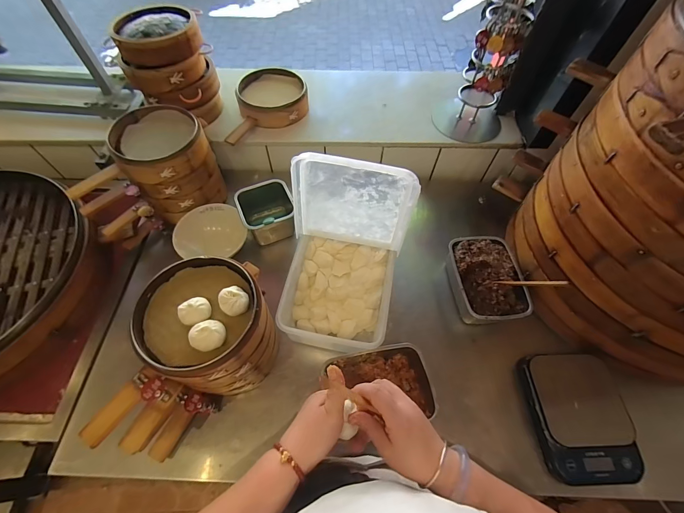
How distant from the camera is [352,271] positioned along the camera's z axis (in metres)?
0.664

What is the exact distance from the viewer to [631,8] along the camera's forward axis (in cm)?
57.4

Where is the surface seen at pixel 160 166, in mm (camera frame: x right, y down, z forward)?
(-355, -176, 611)

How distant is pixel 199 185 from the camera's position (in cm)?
69.8

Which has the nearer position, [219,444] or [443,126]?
[219,444]

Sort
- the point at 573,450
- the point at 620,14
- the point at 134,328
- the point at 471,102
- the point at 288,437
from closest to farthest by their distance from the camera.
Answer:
the point at 288,437, the point at 134,328, the point at 573,450, the point at 620,14, the point at 471,102

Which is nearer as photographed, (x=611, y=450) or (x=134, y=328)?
(x=134, y=328)

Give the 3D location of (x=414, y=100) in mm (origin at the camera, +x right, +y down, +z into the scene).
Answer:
(203, -439, 878)

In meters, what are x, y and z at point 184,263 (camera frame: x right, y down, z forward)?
(-0.246, 0.011, 0.489)

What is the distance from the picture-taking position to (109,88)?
31.63 inches

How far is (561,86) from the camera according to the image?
70.5 cm

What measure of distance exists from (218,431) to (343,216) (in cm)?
44.0

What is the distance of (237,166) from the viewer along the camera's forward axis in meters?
0.870

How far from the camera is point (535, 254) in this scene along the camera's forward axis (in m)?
0.641

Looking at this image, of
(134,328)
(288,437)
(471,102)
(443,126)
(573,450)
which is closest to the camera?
(288,437)

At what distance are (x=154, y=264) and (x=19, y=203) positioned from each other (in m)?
0.347

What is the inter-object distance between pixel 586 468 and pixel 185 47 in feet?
3.662

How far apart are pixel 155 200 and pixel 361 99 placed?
24.94 inches

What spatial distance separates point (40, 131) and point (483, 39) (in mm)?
1222

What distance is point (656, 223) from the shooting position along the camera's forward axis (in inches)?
16.32

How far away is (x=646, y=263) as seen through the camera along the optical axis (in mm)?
443

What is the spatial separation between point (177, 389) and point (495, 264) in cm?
62.2

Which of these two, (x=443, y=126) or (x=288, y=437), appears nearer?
(x=288, y=437)
